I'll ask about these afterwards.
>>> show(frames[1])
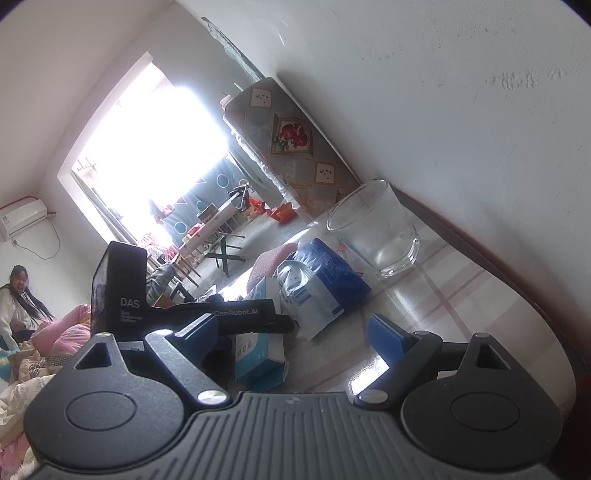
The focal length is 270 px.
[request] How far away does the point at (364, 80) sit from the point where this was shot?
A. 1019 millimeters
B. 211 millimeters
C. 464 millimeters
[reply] B. 211 millimeters
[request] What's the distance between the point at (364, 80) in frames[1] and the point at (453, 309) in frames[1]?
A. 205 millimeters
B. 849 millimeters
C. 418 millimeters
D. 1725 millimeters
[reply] A. 205 millimeters
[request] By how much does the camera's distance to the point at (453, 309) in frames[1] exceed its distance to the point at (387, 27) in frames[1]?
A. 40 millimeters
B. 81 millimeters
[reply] A. 40 millimeters
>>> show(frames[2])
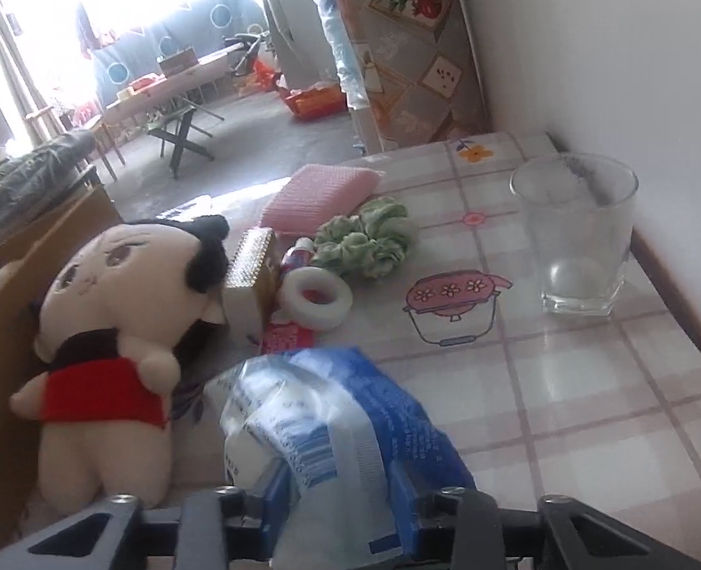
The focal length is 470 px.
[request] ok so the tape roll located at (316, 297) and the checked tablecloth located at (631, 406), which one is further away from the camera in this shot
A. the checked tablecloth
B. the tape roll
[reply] B. the tape roll
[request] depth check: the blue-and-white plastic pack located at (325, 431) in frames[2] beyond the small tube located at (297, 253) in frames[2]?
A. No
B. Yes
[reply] A. No
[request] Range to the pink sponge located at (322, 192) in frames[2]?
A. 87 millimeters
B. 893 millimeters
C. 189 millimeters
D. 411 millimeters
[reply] D. 411 millimeters
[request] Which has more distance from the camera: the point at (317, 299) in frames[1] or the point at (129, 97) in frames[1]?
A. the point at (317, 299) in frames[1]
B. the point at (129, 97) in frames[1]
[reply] B. the point at (129, 97) in frames[1]
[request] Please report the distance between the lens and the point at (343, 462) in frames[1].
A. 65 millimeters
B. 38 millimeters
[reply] B. 38 millimeters
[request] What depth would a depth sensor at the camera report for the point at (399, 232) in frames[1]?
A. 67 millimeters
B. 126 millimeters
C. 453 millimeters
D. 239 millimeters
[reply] D. 239 millimeters
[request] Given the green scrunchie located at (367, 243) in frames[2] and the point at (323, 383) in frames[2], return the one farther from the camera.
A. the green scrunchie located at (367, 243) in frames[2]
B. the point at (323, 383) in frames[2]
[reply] A. the green scrunchie located at (367, 243) in frames[2]
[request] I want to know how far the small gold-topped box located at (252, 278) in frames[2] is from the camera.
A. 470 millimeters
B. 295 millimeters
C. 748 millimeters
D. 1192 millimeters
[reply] B. 295 millimeters
